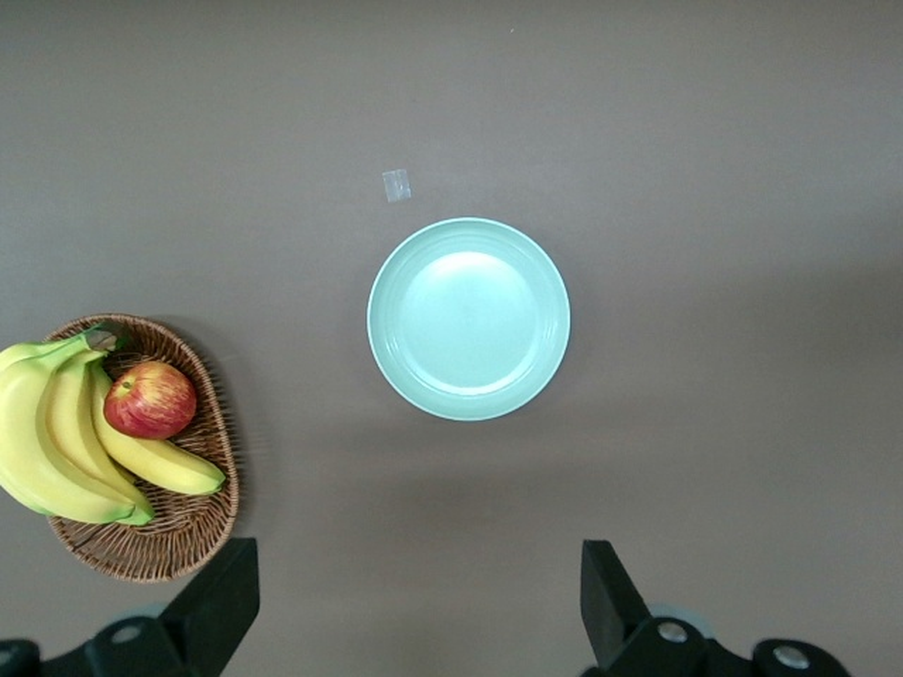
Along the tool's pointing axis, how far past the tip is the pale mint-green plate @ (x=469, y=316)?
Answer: about 395 millimetres
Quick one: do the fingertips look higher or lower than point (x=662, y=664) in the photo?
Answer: higher
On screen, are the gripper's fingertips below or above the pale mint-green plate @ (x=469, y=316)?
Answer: below
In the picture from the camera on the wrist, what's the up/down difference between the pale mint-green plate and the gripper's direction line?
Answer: up 56 millimetres
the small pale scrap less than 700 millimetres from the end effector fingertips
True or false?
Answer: true
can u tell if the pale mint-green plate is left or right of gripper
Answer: right
